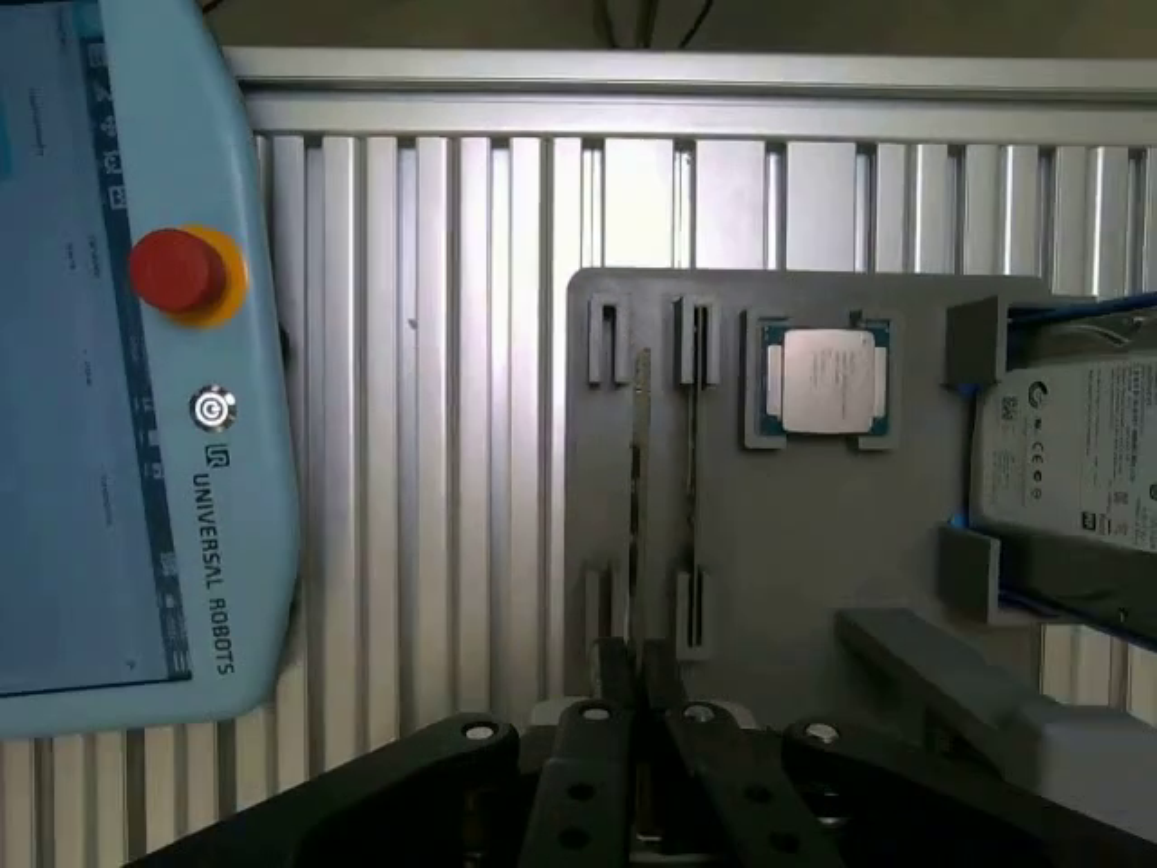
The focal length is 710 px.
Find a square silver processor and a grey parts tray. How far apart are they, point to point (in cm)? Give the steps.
Square silver processor: pixel (828, 362), depth: about 28.7 cm
Grey parts tray: pixel (814, 525), depth: about 30.3 cm
Offset across the image: about 6.8 cm
Depth offset = 30.3 - 28.7 = 1.6 cm
Straight-line distance = sqrt(offset across the image^2 + depth offset^2) = sqrt(6.8^2 + 1.6^2) = 7.0 cm
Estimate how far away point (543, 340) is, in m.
0.308
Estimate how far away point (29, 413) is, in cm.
27.1
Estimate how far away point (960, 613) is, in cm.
30.5
